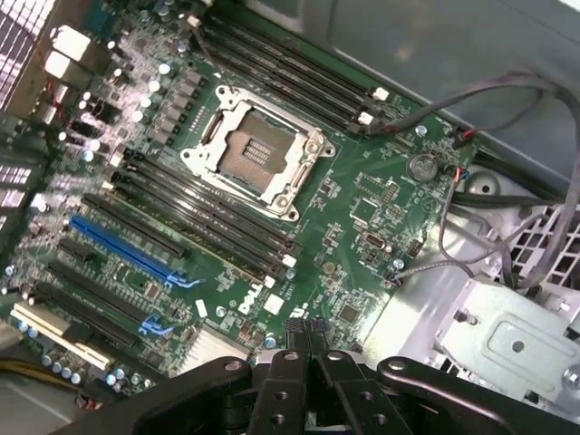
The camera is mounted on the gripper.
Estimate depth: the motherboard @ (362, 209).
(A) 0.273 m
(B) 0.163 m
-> (A)
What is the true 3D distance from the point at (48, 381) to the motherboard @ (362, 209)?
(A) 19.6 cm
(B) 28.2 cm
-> (B)
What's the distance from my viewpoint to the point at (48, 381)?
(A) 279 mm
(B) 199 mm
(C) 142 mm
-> (A)
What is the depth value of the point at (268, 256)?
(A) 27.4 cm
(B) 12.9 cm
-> (A)
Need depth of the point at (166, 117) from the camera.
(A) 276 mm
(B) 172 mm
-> (A)
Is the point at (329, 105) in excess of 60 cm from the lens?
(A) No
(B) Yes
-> (A)
